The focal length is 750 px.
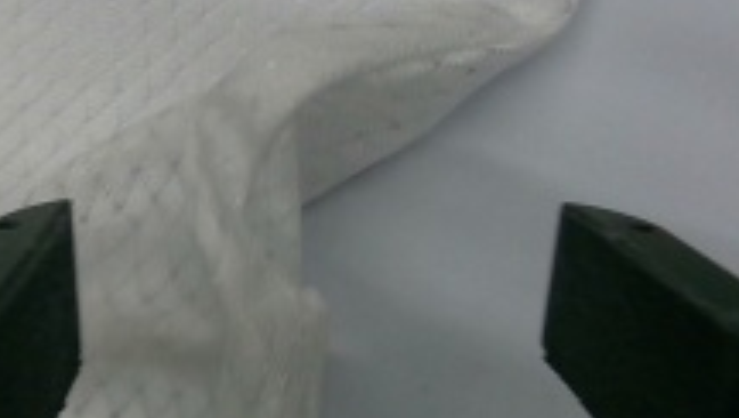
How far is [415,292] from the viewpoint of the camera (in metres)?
0.143

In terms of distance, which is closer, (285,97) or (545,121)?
(285,97)

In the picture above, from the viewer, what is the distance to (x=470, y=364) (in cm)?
14.2

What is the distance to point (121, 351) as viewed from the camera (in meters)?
0.112

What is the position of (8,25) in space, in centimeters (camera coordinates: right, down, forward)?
(-7.4, -3.8, 14.3)

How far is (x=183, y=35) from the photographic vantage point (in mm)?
147

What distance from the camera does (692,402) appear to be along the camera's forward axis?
0.079 metres

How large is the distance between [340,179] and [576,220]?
5.7 centimetres

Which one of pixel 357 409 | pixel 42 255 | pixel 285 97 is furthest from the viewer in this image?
pixel 357 409

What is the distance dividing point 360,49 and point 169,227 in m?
0.042

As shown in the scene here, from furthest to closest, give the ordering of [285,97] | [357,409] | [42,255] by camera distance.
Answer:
[357,409], [285,97], [42,255]

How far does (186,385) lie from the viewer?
109 mm

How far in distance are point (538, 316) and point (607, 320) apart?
0.054 metres

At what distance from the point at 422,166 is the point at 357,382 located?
43 mm

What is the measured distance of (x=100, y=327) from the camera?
4.41 inches

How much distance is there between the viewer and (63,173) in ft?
0.429

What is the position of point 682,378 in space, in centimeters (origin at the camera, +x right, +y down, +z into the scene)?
(3.1, 1.7, 8.1)

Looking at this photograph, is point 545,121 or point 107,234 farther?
point 545,121

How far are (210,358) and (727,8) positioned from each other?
126 mm

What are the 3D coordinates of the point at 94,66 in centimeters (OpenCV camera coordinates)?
(-5.6, -2.9, 14.4)

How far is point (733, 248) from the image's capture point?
153 mm

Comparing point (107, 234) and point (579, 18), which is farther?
point (579, 18)
